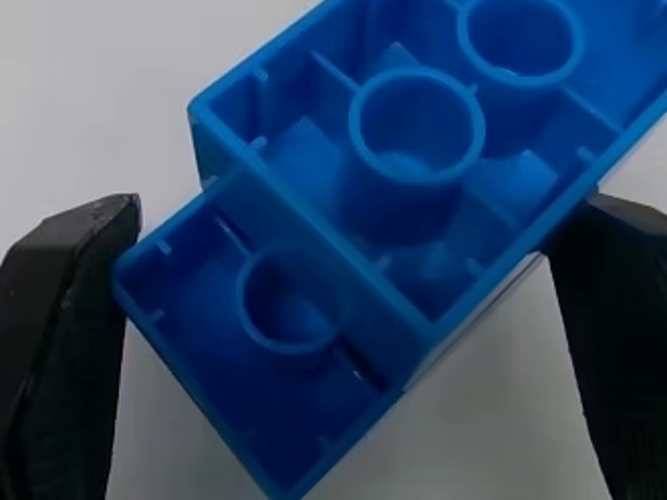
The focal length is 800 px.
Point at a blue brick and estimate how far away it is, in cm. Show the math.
Location: (404, 144)
Endpoints: (273, 42), (513, 270)
Size in the image = √((513 − 273)² + (270 − 42)²) = 331 px
True size ≈ 3.4 cm
Depth = focal length × true size ÷ size in the image = 800 × 3.4 ÷ 331 = 8.2 cm
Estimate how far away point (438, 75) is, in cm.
8.3
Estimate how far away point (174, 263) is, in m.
0.091
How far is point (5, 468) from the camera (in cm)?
6.0
